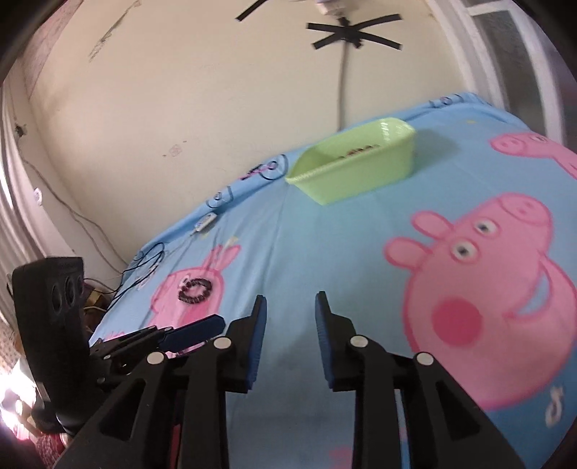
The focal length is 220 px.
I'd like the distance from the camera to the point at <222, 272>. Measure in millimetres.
285 millimetres
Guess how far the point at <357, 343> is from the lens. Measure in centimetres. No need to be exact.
8 centimetres
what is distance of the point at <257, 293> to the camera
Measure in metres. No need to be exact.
0.21 metres
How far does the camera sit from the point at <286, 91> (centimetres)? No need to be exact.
39 centimetres
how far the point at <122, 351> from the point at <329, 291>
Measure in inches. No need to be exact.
7 inches
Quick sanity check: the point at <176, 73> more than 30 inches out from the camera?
no
